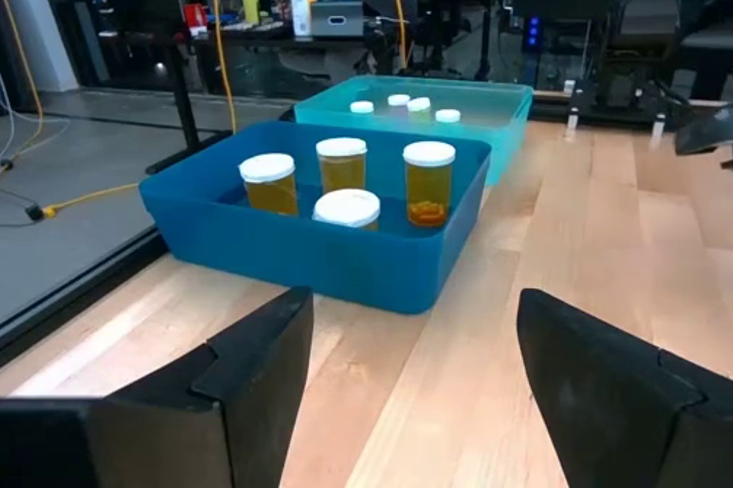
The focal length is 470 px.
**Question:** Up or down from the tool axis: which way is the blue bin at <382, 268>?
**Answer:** Down

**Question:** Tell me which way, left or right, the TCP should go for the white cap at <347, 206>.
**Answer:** Left

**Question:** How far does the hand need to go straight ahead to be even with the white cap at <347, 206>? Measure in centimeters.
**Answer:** Approximately 21.6 cm

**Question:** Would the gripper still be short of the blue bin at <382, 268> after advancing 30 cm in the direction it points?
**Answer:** No

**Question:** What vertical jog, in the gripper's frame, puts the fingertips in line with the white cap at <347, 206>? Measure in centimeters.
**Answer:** Down by 4.0 cm

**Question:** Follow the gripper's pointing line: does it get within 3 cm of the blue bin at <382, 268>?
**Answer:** No

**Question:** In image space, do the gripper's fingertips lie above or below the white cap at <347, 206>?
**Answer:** Below

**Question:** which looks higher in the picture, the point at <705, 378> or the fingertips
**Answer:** The fingertips

